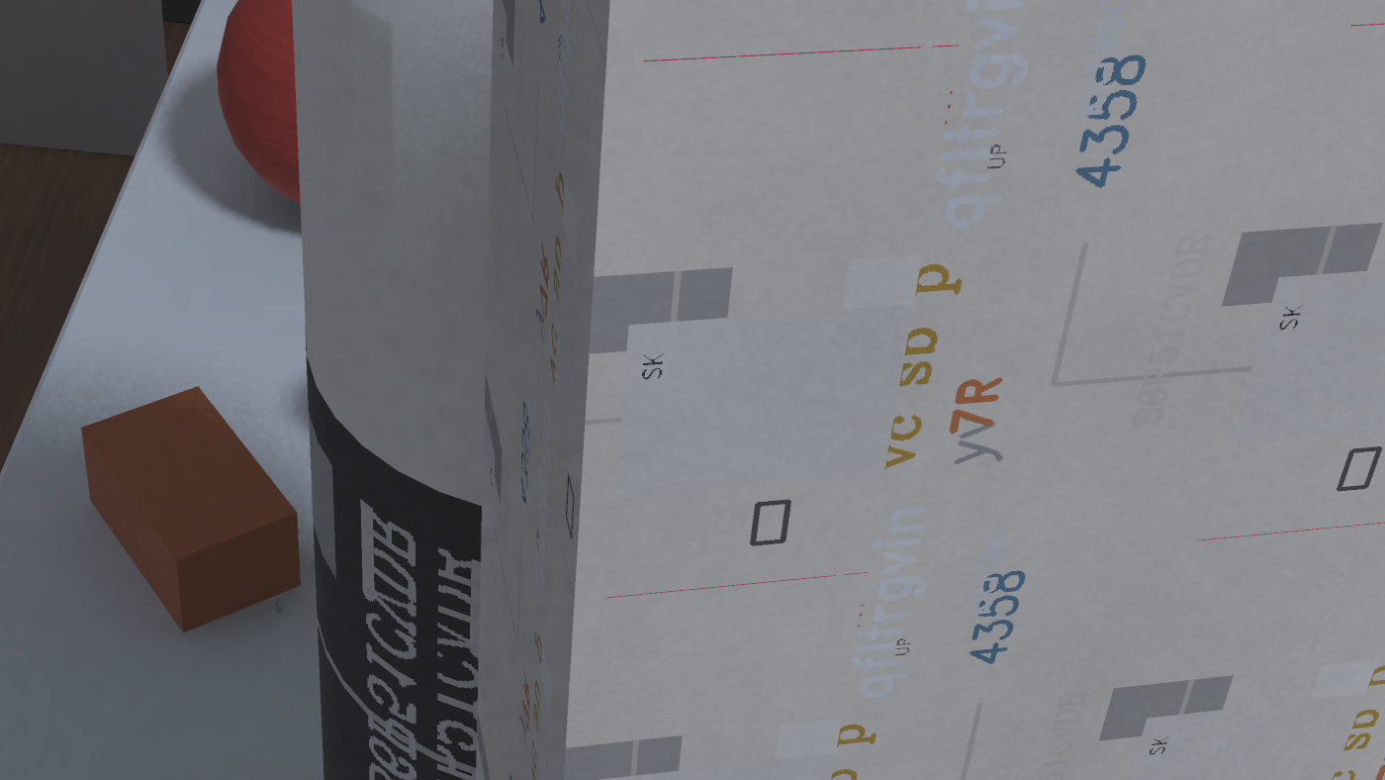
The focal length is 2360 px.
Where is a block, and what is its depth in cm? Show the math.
Location: (192, 508)
Endpoints: (127, 411), (259, 601)
Apparent size = sqrt((259 - 127)^2 + (601 - 411)^2) = 231 px
Actual size: about 5.5 cm
Depth = focal length * actual size / apparent size = 2360 * 5.5 / 231 = 56.2 cm
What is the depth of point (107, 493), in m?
0.546
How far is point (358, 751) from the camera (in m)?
0.404
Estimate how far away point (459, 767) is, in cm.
38.7
